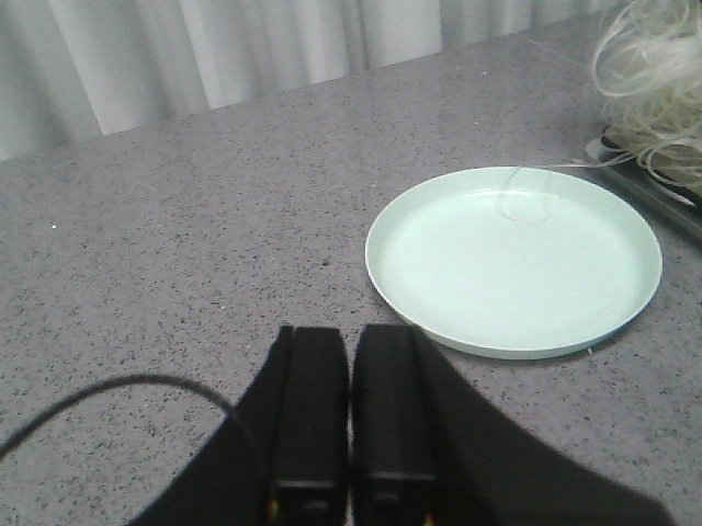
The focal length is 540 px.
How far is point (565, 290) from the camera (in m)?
0.338
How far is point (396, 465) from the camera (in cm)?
7.8
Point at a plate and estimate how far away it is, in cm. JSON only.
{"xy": [516, 263], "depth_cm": 36.4}
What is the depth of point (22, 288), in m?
0.418
